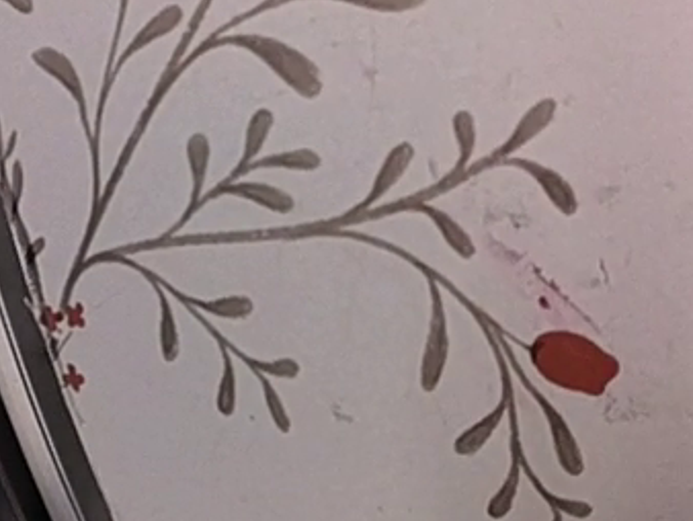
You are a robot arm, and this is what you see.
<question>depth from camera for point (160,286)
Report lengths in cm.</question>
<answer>9.4 cm.</answer>
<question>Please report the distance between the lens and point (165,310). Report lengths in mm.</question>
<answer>95 mm.</answer>
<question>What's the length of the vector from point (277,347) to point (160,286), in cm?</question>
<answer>1.9 cm.</answer>
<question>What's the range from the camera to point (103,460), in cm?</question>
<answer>10.6 cm.</answer>
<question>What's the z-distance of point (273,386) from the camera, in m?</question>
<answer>0.093 m.</answer>
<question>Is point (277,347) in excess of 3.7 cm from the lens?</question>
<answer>Yes.</answer>
